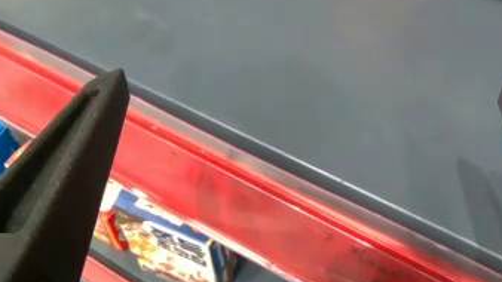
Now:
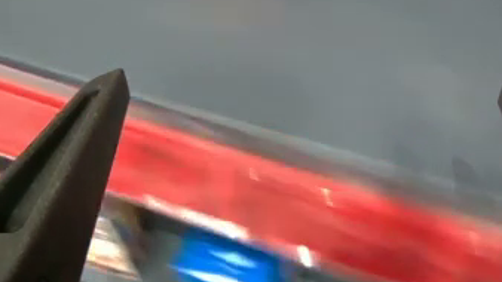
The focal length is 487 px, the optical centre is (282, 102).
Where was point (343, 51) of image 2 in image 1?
out of view
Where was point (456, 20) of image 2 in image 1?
out of view
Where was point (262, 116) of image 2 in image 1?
out of view
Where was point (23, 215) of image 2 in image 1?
on the gripper
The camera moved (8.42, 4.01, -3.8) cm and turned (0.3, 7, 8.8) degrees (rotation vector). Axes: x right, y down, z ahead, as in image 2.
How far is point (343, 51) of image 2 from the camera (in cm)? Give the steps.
In image 1: out of view, so can't triangulate
Depth ≈ 21.8 cm
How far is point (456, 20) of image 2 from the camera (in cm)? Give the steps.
In image 1: out of view, so can't triangulate
Depth ≈ 23.2 cm
